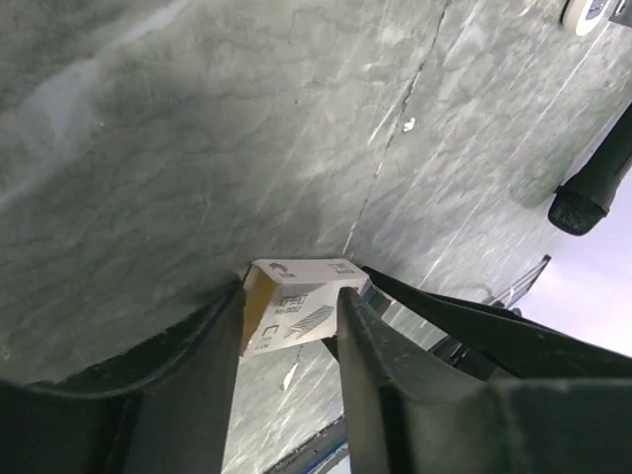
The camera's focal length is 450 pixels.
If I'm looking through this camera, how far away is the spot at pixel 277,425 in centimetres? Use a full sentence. The estimated depth of the spot at pixel 277,425 from the camera is 27 centimetres.
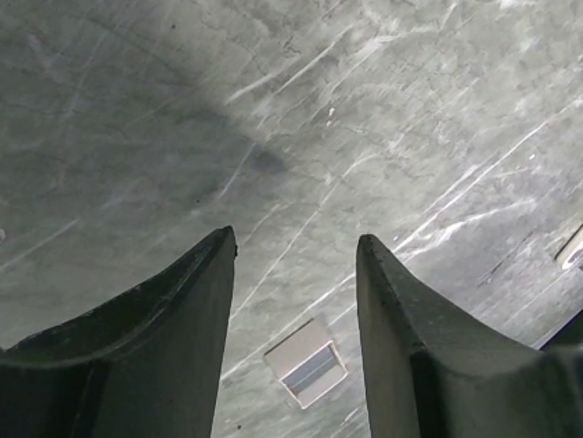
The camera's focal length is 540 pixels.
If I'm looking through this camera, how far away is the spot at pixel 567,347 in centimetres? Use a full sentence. The estimated depth of the spot at pixel 567,347 from the camera is 68 centimetres.
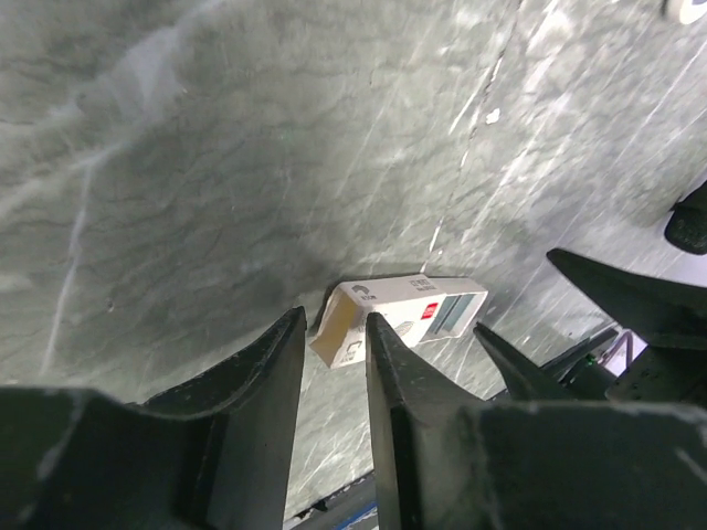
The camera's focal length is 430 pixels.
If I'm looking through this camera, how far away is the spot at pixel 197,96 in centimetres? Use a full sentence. The estimated depth of the spot at pixel 197,96 from the camera is 10 centimetres.
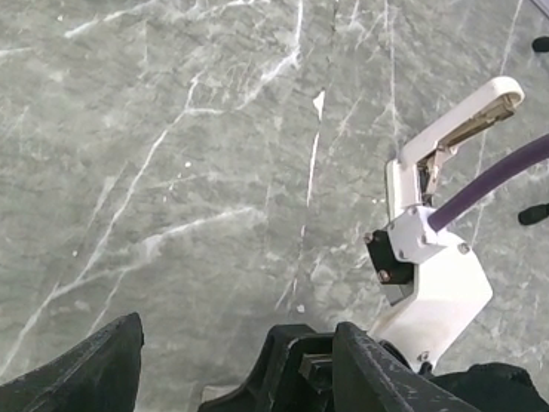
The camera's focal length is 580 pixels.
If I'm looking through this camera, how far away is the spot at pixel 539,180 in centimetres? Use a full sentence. The estimated depth of the spot at pixel 539,180 from the camera is 66 centimetres.
